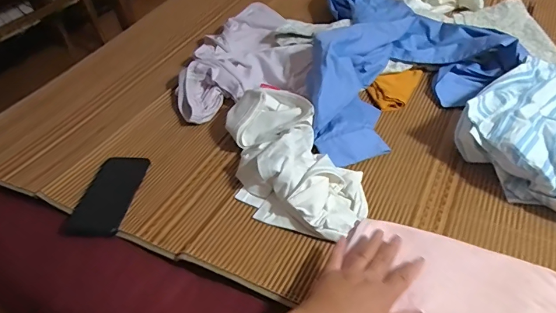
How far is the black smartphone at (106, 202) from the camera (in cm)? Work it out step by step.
Edges: (137, 157), (84, 236)
Physical size parallel to the image plane ~ 15.3 cm
Apparent size = sqrt((137 - 84)**2 + (236 - 157)**2) = 95 px
Focal length ~ 400 px
Distance = focal length * physical size / apparent size = 400 * 15.3 / 95 = 64.4 cm
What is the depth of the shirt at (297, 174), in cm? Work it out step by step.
Edges: (244, 92), (348, 235)
Physical size parallel to the image plane ~ 27.6 cm
Apparent size = sqrt((348 - 244)**2 + (235 - 92)**2) = 177 px
Distance = focal length * physical size / apparent size = 400 * 27.6 / 177 = 62.4 cm
